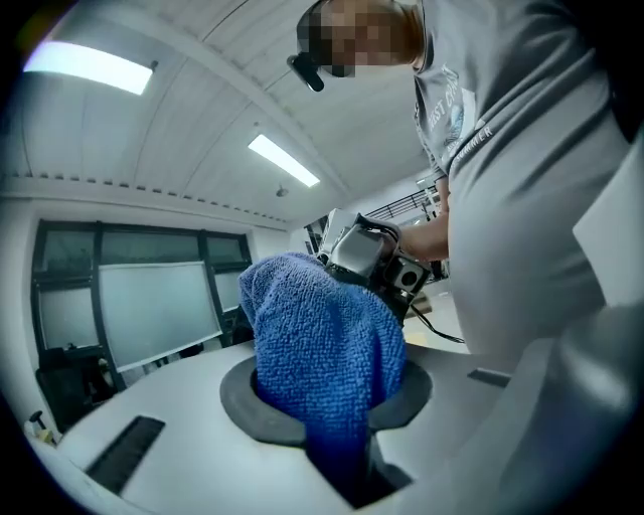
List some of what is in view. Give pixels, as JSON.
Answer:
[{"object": "cloth", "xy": [323, 352]}]

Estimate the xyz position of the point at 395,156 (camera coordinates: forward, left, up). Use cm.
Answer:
(258.0, -146.8, 202.9)

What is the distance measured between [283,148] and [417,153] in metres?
2.896

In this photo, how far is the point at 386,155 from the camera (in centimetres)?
249.1

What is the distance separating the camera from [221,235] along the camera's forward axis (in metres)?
2.796

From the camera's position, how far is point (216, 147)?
1.335m

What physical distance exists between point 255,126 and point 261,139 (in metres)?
0.399

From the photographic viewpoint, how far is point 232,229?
2822mm

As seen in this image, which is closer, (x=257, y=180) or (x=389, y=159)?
(x=257, y=180)

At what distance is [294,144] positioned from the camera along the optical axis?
5.755 feet

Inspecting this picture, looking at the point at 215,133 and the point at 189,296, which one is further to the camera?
the point at 189,296

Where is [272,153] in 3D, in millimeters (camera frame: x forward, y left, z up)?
(1382, 537, 1090)

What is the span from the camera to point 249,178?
2.072m

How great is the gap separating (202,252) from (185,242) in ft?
1.167

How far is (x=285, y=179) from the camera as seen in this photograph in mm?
2418

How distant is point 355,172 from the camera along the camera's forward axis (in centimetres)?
283.3

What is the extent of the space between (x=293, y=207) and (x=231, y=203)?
1421mm
